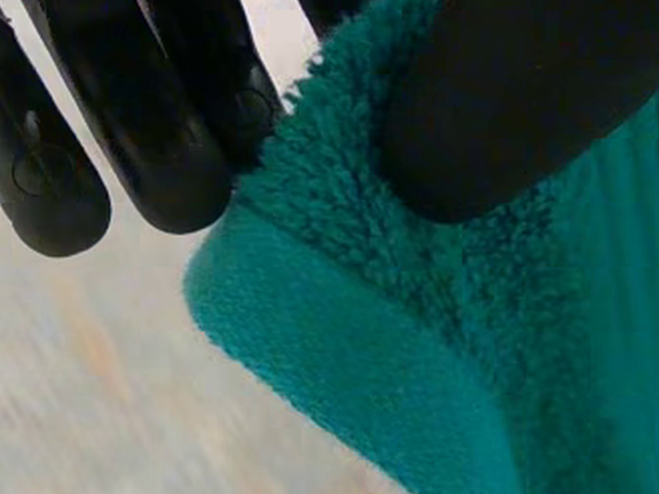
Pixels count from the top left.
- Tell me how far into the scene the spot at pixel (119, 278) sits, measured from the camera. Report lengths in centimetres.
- The spot at pixel (119, 278) sits about 56.0 cm away.
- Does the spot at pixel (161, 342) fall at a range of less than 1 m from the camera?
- yes
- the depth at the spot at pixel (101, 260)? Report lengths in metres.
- The depth is 0.566 m.
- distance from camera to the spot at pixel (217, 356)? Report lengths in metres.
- Close to 0.535 m.
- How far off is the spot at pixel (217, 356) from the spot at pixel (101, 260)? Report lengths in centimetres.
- approx 11.5 cm
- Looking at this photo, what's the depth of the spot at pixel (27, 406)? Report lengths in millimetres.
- The camera is 534 mm from the spot at pixel (27, 406).
